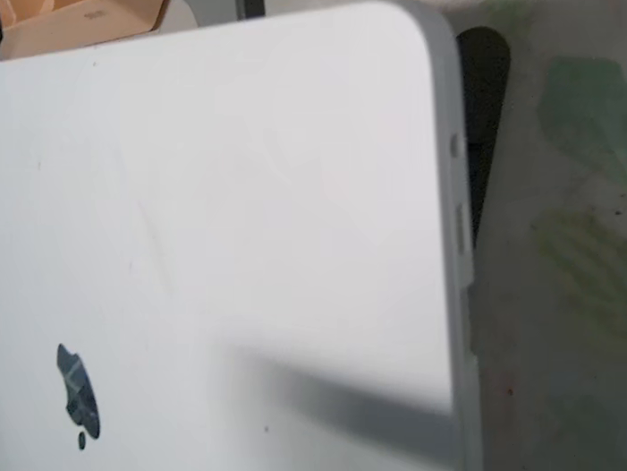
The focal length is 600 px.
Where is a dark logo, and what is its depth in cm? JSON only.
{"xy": [84, 409], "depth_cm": 20.6}
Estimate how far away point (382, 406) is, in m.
0.094
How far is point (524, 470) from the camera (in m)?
0.175
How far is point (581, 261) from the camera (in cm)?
18.6
